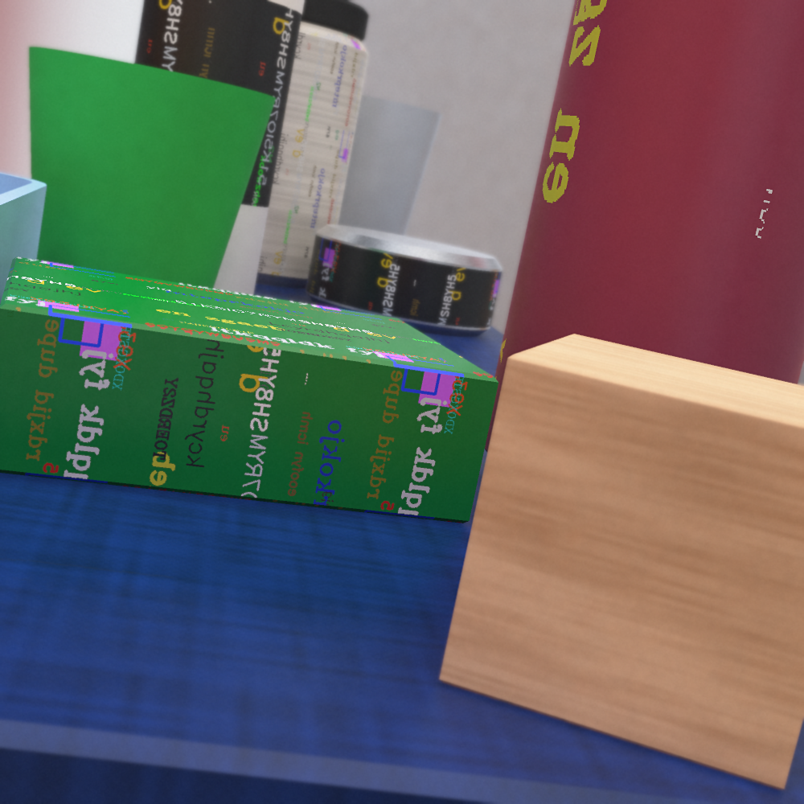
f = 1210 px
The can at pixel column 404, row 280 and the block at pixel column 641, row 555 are 37 cm apart.
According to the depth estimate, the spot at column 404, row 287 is 50 cm from the camera.
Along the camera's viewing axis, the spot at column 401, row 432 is 22 cm out.
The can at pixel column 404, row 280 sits 50 cm from the camera.
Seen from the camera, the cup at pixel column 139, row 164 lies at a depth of 36 cm.
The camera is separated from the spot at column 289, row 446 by 22 cm.
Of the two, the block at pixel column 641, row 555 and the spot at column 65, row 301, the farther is the spot at column 65, row 301.
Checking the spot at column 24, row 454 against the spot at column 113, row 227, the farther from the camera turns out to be the spot at column 113, row 227.
